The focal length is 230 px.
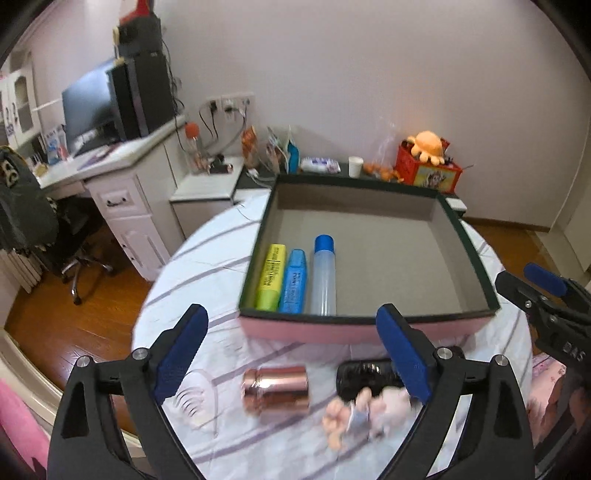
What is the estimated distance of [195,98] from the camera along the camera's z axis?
925 mm

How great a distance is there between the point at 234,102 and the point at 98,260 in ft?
4.182

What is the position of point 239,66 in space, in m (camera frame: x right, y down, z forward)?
(-0.239, -0.842, 0.822)

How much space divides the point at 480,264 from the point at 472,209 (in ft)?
5.404

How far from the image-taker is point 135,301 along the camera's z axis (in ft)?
3.359

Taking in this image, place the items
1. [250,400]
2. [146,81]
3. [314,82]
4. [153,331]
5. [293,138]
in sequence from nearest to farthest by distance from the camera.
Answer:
[250,400] < [153,331] < [146,81] < [314,82] < [293,138]

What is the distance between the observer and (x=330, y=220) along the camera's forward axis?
34.7 centimetres

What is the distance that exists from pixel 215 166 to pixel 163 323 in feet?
3.099

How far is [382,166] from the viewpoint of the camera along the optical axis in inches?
43.03

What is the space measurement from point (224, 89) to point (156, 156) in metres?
0.476

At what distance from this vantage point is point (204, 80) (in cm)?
86.3

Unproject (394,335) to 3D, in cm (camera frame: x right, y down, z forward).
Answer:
(4.5, 4.0, 8.6)

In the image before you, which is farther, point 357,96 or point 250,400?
point 357,96

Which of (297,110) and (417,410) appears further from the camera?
(297,110)

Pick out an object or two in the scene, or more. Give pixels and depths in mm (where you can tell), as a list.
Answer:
- wire spring (192,401)
- copper cylinder (276,387): 151 mm
- small plush toy (366,410): 140 mm
- blue highlighter (294,282): 250 mm
- grey-lined box (477,273): 214 mm
- blue cap (324,243): 277 mm

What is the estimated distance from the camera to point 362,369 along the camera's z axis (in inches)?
6.95

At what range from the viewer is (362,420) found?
13.5 centimetres

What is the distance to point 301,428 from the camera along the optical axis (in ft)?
0.500
